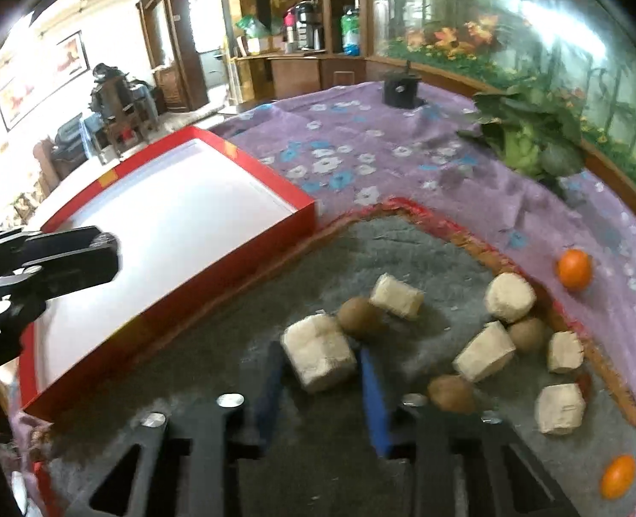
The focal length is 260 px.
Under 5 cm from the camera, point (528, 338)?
No.
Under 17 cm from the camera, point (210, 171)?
No.
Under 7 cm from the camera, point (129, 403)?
No.
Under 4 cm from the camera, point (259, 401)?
No.
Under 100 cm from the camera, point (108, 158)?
No.
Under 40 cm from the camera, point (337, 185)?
Yes.
